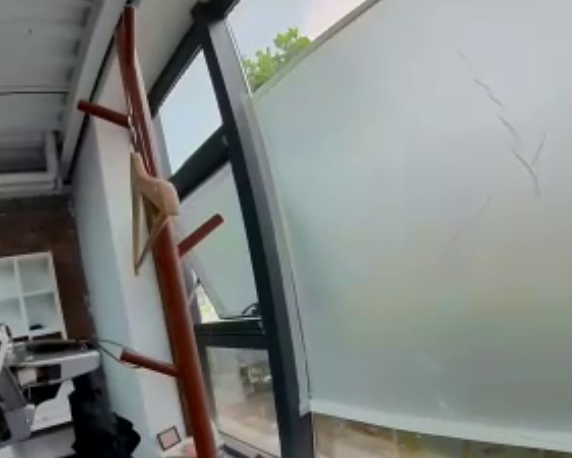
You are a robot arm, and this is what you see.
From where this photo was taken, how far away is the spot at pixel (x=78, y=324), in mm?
The spot at pixel (x=78, y=324) sits about 2207 mm away.

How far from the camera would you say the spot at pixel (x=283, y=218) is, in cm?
125.5 cm or so.

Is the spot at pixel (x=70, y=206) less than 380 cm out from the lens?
yes

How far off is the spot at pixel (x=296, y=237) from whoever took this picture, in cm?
Somewhere near 121.5 cm.

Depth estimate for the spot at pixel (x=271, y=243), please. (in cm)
It's roughly 118.6 cm from the lens.

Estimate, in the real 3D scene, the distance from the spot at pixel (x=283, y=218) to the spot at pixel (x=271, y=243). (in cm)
About 12.3 cm apart.

